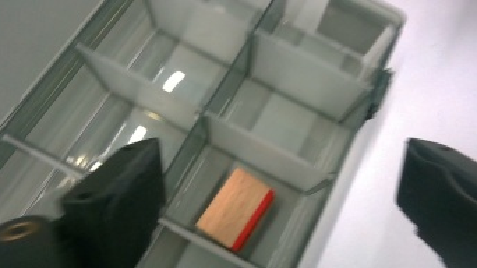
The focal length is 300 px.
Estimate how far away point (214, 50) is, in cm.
17.7
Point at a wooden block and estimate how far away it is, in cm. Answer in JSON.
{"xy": [229, 219], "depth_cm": 14.7}
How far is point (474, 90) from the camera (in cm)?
20.2
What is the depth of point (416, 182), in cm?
8.8
